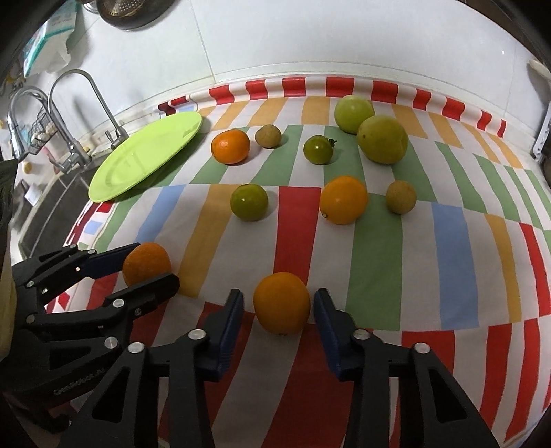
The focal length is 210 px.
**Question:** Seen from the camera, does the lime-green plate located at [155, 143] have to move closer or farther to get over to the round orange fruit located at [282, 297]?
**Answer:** Closer.

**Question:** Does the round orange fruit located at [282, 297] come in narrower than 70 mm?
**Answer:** Yes.

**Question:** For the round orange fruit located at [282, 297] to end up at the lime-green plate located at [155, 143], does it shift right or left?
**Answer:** Left.

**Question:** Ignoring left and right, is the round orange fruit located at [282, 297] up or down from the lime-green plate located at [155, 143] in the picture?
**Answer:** Down.

